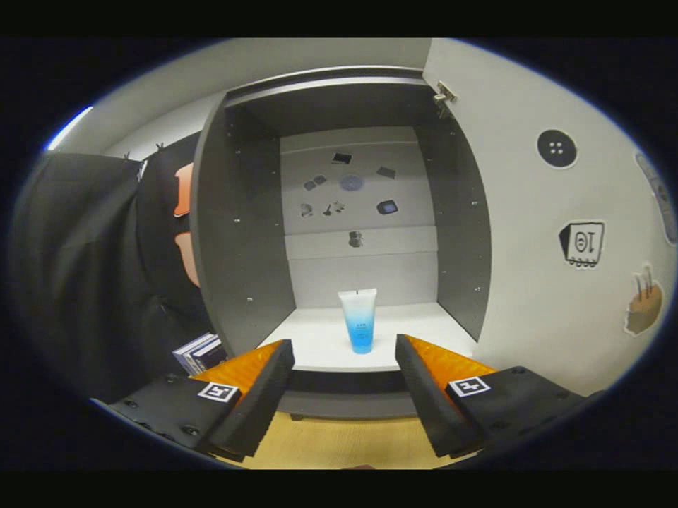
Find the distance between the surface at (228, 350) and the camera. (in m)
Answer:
Roughly 0.307 meters from the viewpoint.
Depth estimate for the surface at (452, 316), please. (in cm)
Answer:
Approximately 44.3 centimeters.
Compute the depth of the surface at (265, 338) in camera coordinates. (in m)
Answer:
It's about 0.422 meters away.
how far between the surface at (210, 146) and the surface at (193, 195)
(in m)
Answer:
Roughly 0.102 meters.
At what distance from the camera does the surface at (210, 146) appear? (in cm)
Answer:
29.0 centimeters, roughly.
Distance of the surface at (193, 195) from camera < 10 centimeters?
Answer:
no
